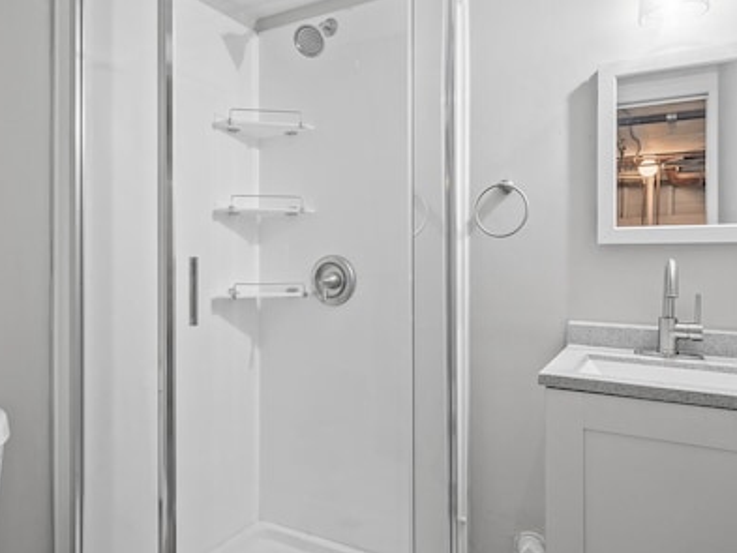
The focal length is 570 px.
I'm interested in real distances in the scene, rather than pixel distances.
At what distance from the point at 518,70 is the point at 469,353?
3.15 ft

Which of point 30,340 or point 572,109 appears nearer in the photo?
point 30,340

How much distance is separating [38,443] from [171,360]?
491mm

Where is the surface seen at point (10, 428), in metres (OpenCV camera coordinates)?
(-0.96, 0.40, 1.47)

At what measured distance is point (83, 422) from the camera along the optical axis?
162cm

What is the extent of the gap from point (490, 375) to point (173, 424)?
105 centimetres

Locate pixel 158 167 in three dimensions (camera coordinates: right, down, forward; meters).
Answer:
(-0.55, -0.28, 1.45)

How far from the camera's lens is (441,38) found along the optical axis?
6.14 ft

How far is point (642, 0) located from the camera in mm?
1689

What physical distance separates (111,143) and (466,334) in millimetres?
1278

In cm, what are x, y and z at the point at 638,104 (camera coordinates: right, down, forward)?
(80, -52, 174)

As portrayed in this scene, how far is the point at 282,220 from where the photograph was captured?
1.91 meters

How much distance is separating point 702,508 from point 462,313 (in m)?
0.86

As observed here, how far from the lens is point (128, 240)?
161cm

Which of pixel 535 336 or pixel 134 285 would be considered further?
pixel 535 336

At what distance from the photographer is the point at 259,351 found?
202cm

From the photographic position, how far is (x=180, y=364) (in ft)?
5.48

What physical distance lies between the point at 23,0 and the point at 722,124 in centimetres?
196

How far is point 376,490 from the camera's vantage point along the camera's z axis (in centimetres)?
190

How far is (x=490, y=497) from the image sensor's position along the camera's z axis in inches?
77.7

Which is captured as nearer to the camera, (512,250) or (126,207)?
(126,207)
